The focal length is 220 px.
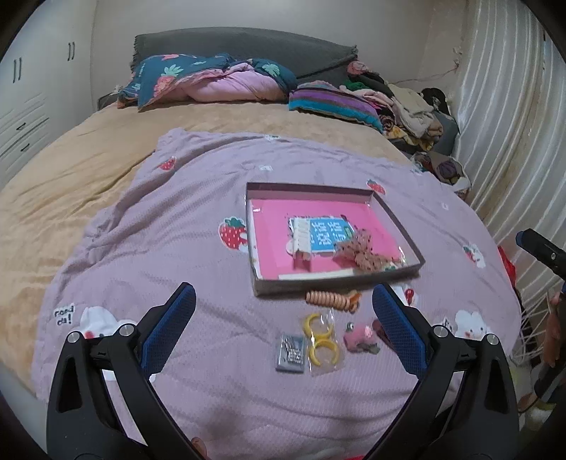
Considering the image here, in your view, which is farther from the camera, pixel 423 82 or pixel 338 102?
pixel 423 82

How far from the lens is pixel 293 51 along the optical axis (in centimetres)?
152.9

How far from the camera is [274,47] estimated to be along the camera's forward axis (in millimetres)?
1493

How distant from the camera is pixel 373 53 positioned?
158.8 cm

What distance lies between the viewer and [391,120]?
1.494 metres

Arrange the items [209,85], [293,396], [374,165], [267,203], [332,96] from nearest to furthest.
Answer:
[293,396]
[267,203]
[374,165]
[209,85]
[332,96]

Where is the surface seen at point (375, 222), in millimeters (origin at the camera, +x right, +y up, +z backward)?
(208, 9, -460)

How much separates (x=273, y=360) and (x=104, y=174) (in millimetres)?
616

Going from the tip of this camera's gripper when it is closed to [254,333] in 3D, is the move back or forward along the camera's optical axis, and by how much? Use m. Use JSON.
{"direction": "forward", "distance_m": 0.113}

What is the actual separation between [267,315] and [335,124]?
3.512ft

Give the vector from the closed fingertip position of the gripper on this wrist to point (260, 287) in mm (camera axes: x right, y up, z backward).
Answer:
(-28, -44, -142)

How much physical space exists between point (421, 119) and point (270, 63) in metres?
1.318

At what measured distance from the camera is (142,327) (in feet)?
0.215

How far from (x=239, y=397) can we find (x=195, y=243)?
23.6 centimetres

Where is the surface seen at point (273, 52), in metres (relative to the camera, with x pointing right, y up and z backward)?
(-0.078, 1.574, -1.517)

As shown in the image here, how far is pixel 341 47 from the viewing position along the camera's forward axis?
155.3cm

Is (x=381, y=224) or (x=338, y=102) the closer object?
(x=381, y=224)

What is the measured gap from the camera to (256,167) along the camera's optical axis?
0.526 meters

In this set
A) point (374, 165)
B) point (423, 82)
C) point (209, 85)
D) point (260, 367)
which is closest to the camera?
point (260, 367)

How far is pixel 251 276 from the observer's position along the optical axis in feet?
0.994

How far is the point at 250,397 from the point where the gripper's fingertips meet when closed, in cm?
16.3

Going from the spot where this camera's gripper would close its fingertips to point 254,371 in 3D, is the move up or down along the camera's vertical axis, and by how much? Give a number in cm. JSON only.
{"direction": "down", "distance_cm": 13.1}

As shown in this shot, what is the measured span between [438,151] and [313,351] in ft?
6.961

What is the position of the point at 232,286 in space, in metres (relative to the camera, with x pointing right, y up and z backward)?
(-0.069, -0.083, -0.287)

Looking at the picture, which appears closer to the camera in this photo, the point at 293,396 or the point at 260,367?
the point at 293,396

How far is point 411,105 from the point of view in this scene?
145.8cm

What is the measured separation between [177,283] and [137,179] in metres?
0.266
